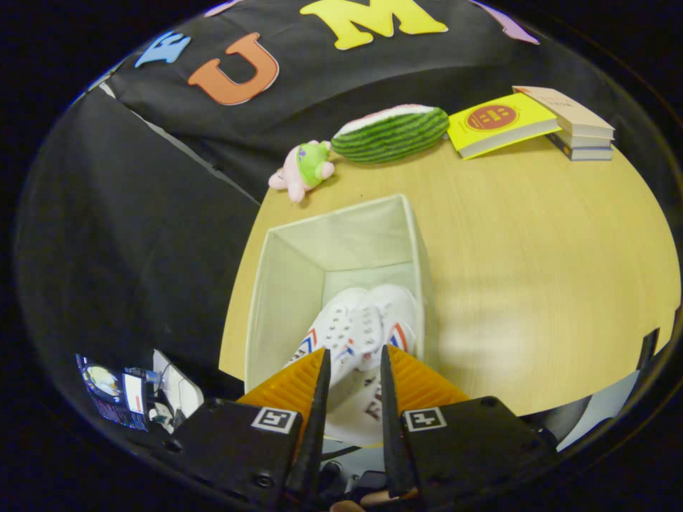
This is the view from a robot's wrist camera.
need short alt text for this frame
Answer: Gripper over a bin of white sneakers on a wooden table
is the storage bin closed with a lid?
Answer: No, it's open at the top.
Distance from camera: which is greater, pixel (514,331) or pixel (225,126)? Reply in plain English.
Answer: Farther: pixel (225,126)
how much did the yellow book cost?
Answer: Can't tell from the photo.
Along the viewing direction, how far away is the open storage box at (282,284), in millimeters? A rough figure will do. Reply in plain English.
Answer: About 331 mm.
